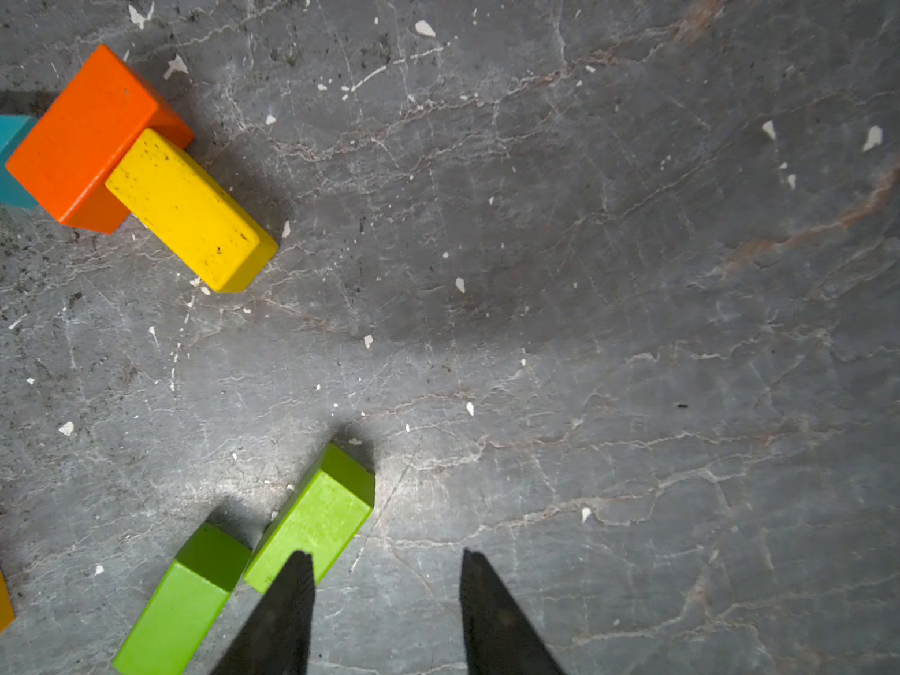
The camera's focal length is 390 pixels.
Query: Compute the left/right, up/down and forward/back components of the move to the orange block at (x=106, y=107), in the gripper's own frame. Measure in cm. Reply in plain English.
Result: In the gripper's frame, the offset from the fingertips to the orange block at (x=106, y=107) is 11.1 centimeters to the left, 9.8 centimeters up and 10.6 centimeters forward.
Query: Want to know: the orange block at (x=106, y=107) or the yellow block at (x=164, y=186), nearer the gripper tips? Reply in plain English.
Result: The yellow block is nearer.
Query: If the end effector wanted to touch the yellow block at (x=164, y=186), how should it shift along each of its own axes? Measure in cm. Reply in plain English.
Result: Shift 9.1 centimeters to the left, 7.3 centimeters up and 9.9 centimeters forward.
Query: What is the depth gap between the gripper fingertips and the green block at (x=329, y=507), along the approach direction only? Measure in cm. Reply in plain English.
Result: About 5.8 centimeters.
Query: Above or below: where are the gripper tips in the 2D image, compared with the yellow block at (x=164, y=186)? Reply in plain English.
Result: In the 2D image, the gripper tips are below the yellow block at (x=164, y=186).
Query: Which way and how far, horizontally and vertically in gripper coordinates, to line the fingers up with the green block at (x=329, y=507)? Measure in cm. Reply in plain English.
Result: To line the gripper up with the green block at (x=329, y=507) in its own frame, it should move 2.9 centimeters to the left and 4.4 centimeters down.
